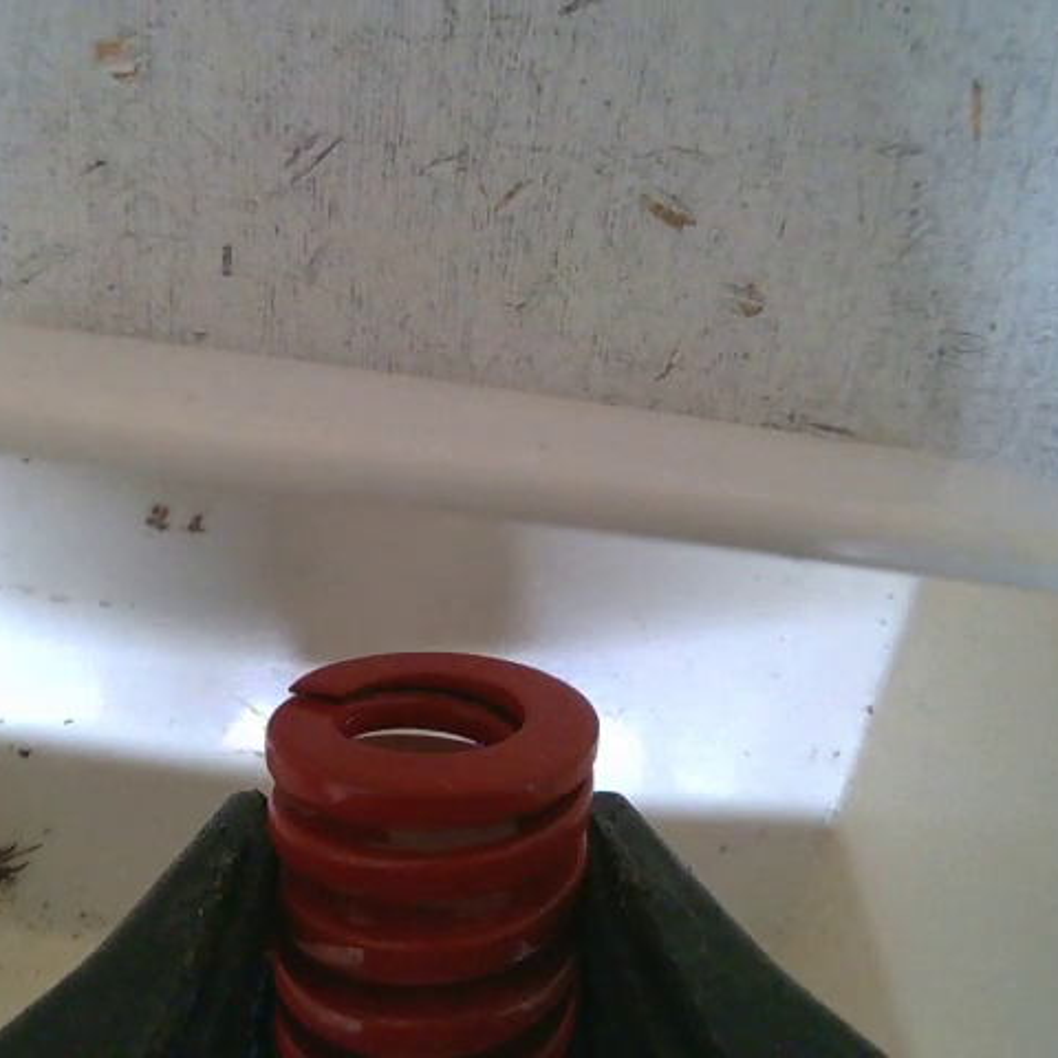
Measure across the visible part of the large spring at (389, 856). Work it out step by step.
True size ~ 2.7 cm
Opposite edges: (281, 856), (585, 856)
Apparent size = 585 - 281 = 304 px
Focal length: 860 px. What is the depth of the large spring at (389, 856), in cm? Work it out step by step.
Depth = focal length * true size / apparent size = 860 * 2.7 / 304 = 7.6 cm
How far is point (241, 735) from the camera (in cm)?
12.1
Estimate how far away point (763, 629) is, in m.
0.119
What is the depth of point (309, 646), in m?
0.117
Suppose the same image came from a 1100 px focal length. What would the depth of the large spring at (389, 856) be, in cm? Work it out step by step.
Depth = focal length * true size / apparent size = 1100 * 2.7 / 304 = 9.8 cm
